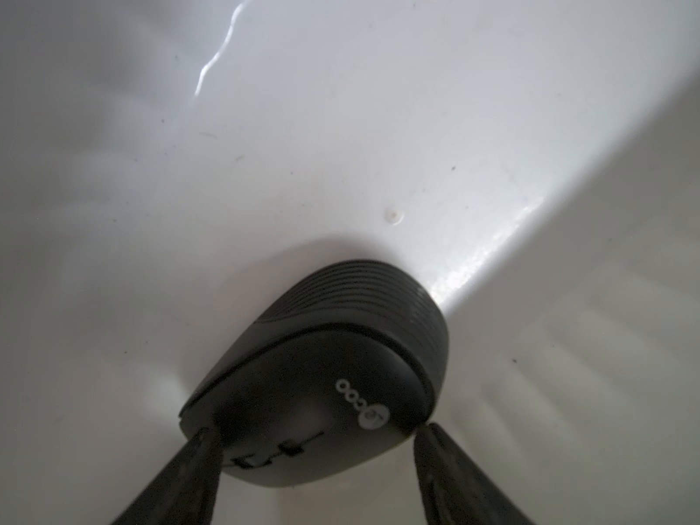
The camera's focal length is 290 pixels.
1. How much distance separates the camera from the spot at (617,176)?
Approx. 102 millimeters.
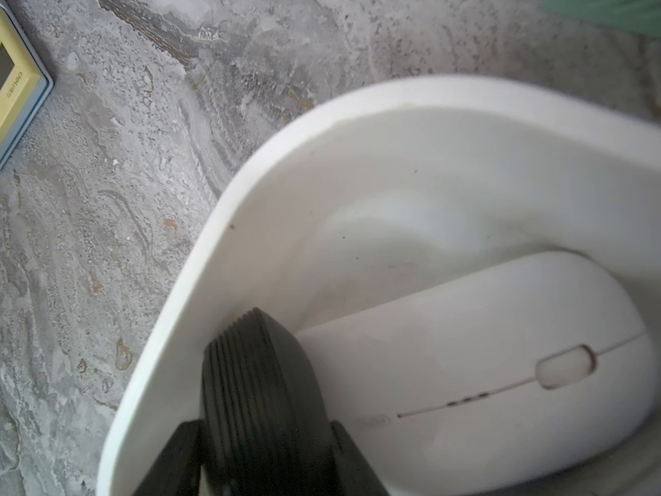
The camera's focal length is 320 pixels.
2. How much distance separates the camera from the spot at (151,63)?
Approx. 160 millimeters.
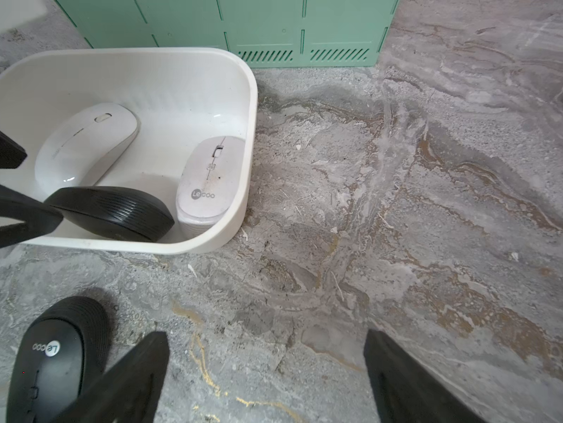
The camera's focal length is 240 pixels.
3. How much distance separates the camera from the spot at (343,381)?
Approx. 181 millimeters.
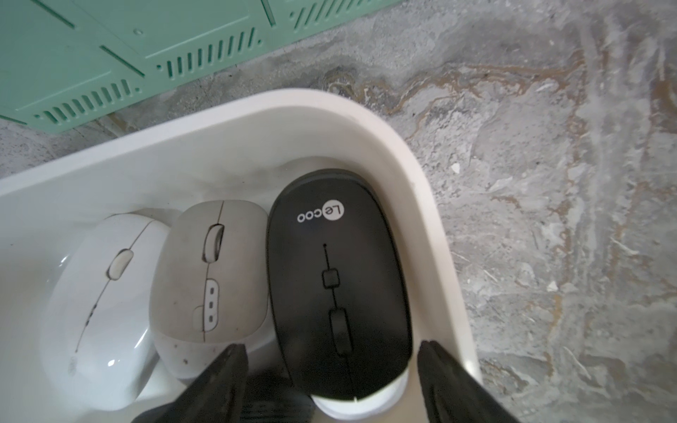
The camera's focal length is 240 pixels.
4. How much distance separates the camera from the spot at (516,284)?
Approx. 140 millimeters.
